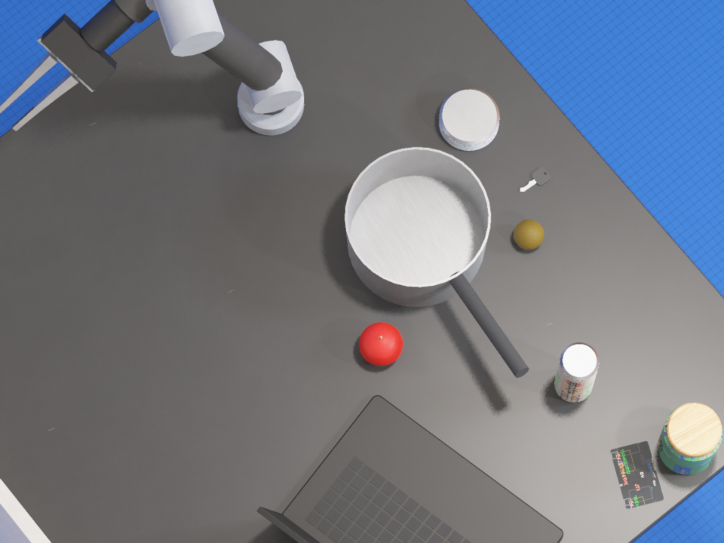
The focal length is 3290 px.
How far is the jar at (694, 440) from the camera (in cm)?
450.2
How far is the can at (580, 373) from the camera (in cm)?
450.2
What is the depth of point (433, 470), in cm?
450.8
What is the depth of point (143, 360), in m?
4.56
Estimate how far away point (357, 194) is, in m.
4.57
